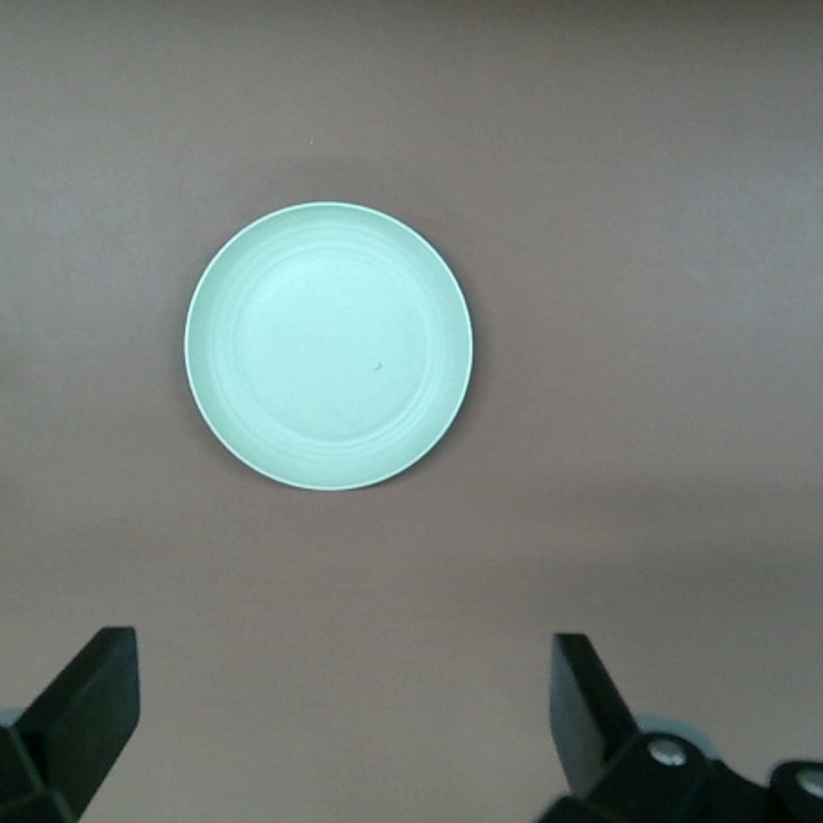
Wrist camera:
Quick check: width of the plate in millimeters?
Answer:
225 mm
Checking: how far is the plate from my camera right now in millimeters?
Answer:
566 mm
